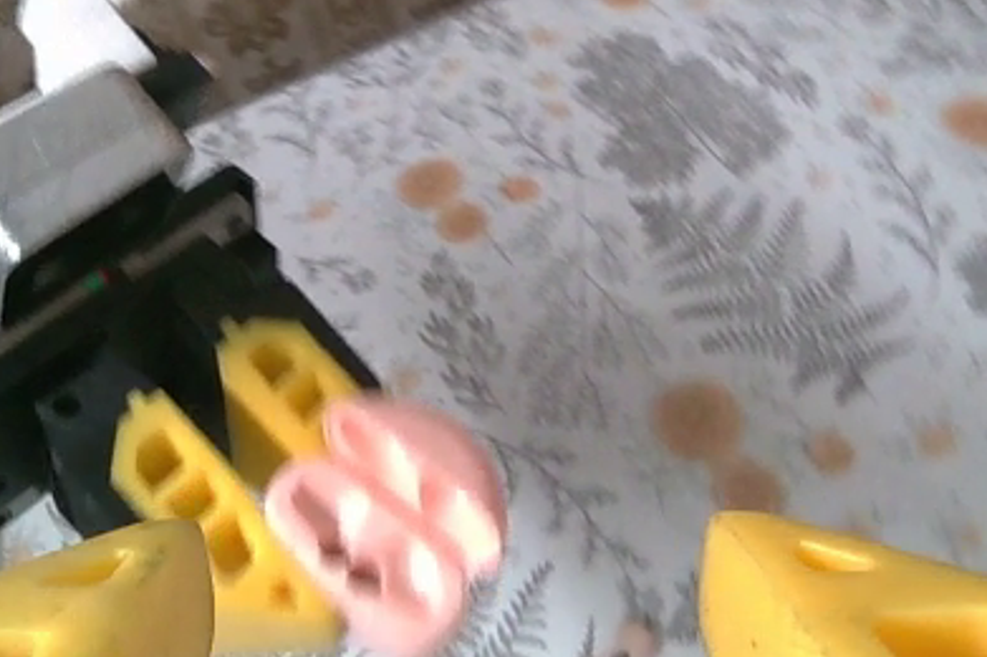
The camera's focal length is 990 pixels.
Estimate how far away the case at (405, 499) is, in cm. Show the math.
Real span ~ 4.3 cm
Edges: (329, 598), (460, 429)
Span in the image = sqrt((460 - 329)**2 + (598 - 429)**2) = 214 px
Depth = focal length * real span / span in the image = 990 * 4.3 / 214 = 19.9 cm
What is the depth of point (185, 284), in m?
0.232
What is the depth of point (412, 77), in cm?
66.2
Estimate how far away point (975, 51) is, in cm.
56.3
